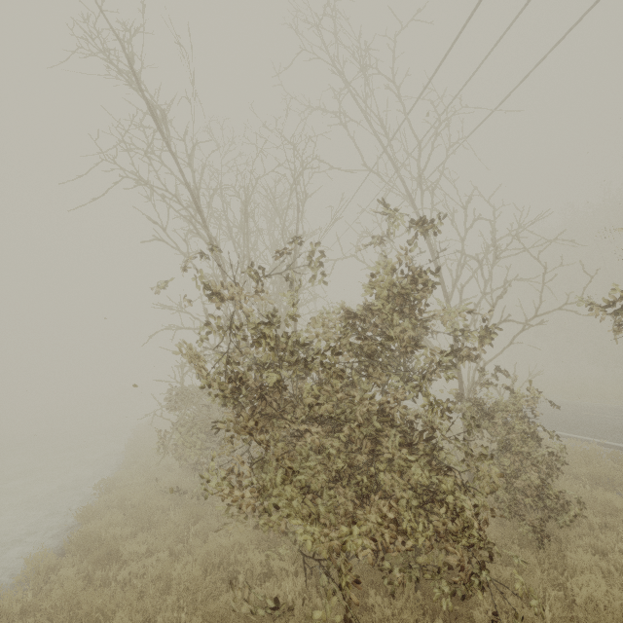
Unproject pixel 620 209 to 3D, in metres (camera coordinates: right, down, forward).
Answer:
(22.84, -7.52, 23.02)

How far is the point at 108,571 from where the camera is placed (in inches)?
236

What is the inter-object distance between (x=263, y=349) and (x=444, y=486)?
304 cm

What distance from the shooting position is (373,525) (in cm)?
358

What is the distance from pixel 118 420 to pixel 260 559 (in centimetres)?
3369

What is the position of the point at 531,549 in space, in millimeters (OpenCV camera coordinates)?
(3984, 4301, 5629)

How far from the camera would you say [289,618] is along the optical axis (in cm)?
441

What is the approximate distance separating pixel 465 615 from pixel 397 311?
15.3 ft

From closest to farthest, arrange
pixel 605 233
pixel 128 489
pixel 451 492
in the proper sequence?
1. pixel 451 492
2. pixel 128 489
3. pixel 605 233

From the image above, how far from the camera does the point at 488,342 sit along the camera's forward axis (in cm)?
520

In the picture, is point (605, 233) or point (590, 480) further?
point (605, 233)

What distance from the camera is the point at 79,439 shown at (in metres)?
22.9

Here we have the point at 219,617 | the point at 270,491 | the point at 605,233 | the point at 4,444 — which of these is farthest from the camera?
the point at 605,233

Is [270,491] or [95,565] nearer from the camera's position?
[270,491]

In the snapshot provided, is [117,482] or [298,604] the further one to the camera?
[117,482]

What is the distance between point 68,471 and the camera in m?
15.2

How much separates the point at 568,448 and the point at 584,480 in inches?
91.2

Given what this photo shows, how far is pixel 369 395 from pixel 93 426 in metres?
33.4

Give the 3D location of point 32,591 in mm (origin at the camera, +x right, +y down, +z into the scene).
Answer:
(-5305, 5324, 5926)

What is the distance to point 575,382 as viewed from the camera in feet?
82.7
